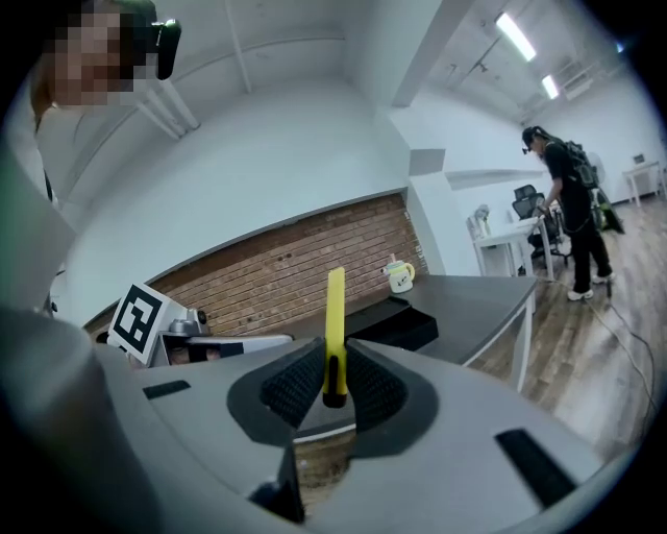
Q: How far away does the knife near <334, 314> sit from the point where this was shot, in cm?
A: ~12.4 cm
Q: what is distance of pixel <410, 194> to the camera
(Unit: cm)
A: ~115.1 cm
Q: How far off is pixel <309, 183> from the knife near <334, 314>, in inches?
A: ~44.0 in
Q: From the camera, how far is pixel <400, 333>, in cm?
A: ~42.1 cm
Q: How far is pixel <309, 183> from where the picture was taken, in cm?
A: ~103.5 cm
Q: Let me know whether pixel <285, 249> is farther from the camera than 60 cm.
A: yep
